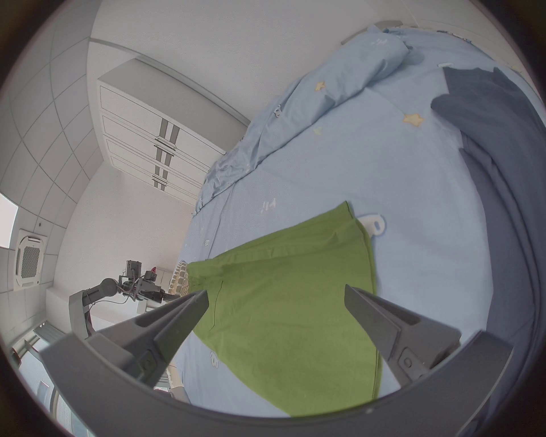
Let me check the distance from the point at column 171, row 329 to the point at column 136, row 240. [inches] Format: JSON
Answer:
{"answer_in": 140.1}
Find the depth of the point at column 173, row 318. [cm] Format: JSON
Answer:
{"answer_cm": 5.4}
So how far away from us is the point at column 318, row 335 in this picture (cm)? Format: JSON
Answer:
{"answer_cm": 14.1}
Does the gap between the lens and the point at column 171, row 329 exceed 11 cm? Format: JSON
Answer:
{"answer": false}
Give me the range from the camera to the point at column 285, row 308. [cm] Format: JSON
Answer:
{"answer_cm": 18.9}
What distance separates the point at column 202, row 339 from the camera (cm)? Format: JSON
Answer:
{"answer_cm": 26.8}
